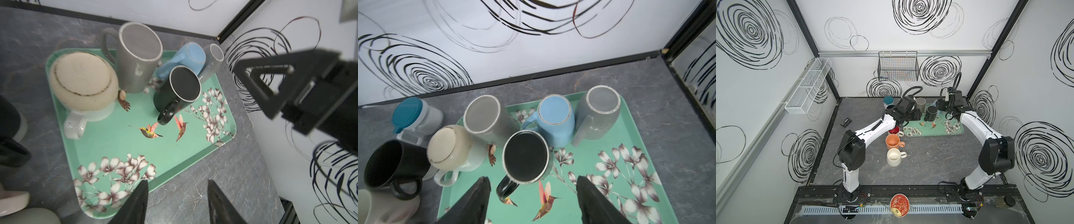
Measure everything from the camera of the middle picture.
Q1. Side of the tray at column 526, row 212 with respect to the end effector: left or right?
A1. Confirmed: left.

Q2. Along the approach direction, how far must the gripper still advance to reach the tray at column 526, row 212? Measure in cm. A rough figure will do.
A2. 8 centimeters forward.

